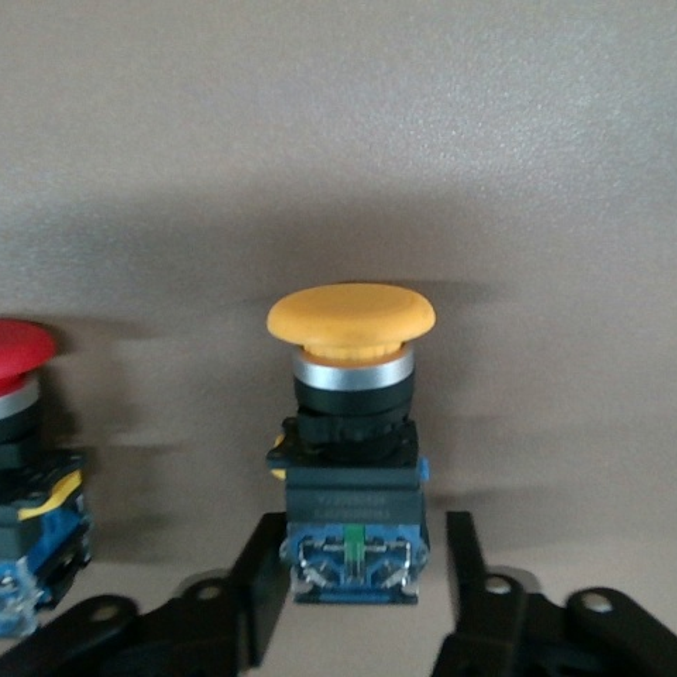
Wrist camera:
How long is the yellow cap, measured along its longest visible side? In cm, please.
=> 3.8 cm.
At what distance from the camera does the yellow cap appear? In cm, please.
=> 12.1 cm.
